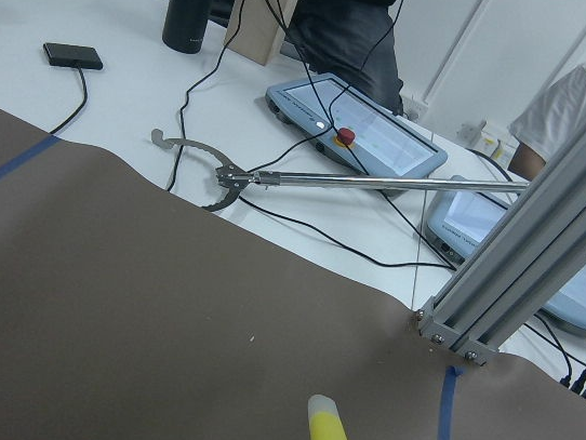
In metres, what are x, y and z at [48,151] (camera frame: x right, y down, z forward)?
(-0.209, -0.058, 0.436)

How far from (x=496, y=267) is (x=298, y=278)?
0.161m

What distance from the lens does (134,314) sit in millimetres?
347

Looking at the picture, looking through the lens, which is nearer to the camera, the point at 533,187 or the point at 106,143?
the point at 533,187

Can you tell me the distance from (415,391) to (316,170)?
45.0cm

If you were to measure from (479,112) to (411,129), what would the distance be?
146.0 cm

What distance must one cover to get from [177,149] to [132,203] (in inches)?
10.87

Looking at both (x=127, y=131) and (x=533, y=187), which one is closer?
(x=533, y=187)

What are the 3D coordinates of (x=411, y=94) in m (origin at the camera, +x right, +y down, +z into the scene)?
(0.530, -0.561, 2.255)

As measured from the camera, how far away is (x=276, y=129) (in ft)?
2.724

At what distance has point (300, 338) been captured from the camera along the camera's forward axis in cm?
38.4

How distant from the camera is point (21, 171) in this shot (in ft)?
1.339

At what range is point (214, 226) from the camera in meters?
0.444

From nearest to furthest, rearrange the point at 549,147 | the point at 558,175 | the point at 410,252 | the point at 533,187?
1. the point at 558,175
2. the point at 533,187
3. the point at 410,252
4. the point at 549,147

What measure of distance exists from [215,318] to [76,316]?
3.69 inches

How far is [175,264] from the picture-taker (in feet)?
1.294

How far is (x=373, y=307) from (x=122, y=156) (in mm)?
382

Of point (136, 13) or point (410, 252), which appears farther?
point (136, 13)

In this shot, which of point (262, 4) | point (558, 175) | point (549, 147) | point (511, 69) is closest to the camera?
point (558, 175)

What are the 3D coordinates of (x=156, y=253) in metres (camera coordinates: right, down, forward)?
(-0.107, 0.026, 0.396)

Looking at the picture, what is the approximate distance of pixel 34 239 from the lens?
0.363 meters

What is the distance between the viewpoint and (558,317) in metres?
0.687

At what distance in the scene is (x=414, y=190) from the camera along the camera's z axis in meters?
0.849
